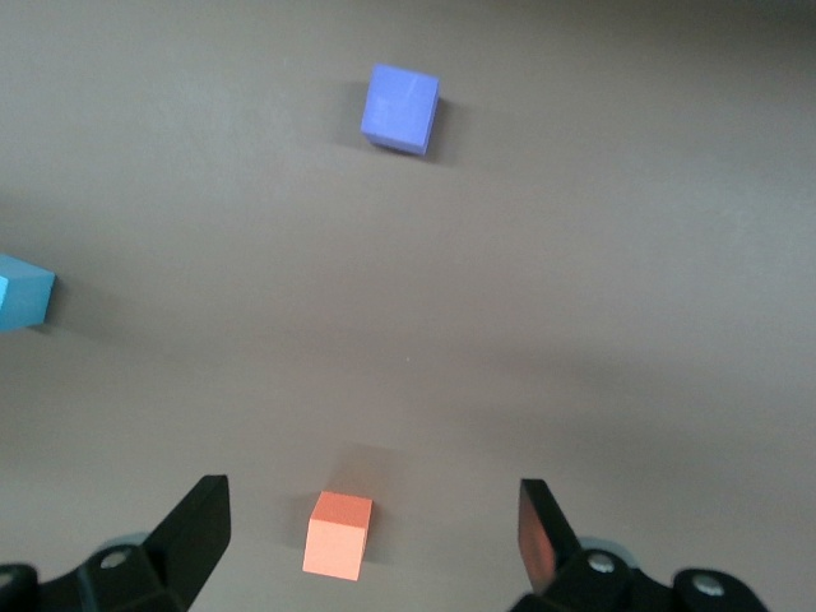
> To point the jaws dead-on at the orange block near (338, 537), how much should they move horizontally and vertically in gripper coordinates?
left by 63mm and down by 223mm
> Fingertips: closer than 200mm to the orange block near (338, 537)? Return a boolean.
false
